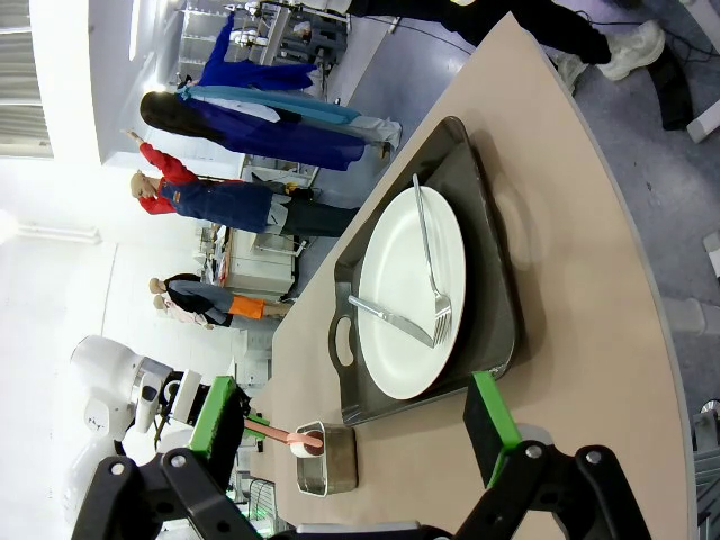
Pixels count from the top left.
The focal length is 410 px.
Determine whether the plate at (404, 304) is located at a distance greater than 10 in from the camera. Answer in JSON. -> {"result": true}
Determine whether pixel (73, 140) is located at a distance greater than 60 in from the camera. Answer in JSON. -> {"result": true}
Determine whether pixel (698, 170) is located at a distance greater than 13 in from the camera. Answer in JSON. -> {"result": true}
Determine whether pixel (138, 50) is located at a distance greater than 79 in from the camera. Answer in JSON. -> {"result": true}
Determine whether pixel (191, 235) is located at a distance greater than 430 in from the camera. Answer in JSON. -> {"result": false}
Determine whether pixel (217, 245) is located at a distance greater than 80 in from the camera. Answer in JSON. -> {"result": true}
